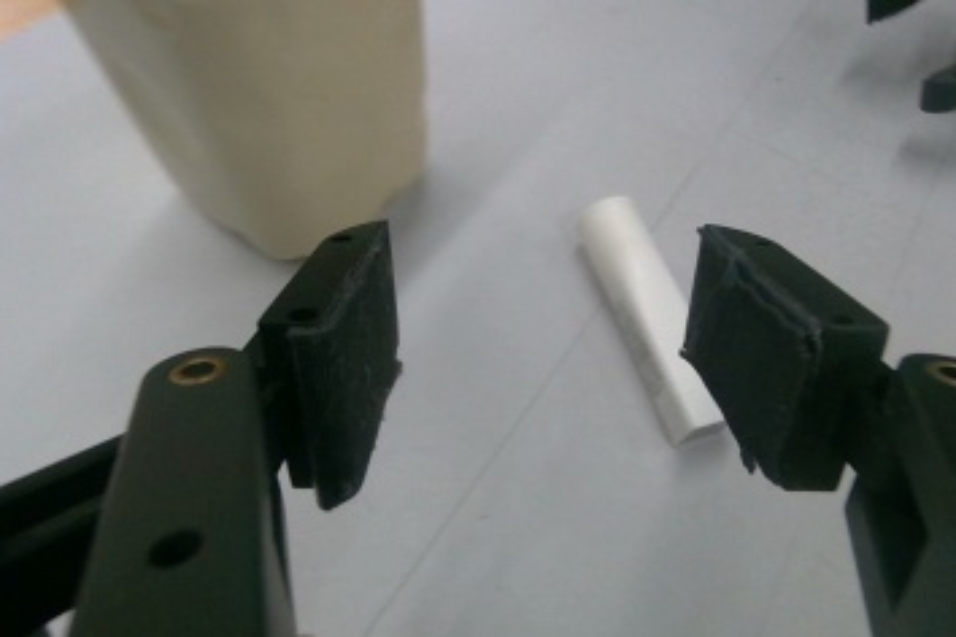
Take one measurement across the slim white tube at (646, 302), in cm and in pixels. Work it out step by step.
Actual size ≈ 8.8 cm
Endpoints: (602, 203), (705, 432)
Apparent size = √((705 − 602)² + (432 − 203)²) = 251 px
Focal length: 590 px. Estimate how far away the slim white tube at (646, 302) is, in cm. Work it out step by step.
Distance from the camera = focal length × actual size ÷ apparent size = 590 × 8.8 ÷ 251 = 20.7 cm
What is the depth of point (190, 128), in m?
0.163
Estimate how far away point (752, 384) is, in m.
0.093
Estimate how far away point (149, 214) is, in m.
0.227
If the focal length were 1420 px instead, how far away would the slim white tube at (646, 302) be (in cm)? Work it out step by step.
Distance from the camera = focal length × actual size ÷ apparent size = 1420 × 8.8 ÷ 251 = 49.8 cm
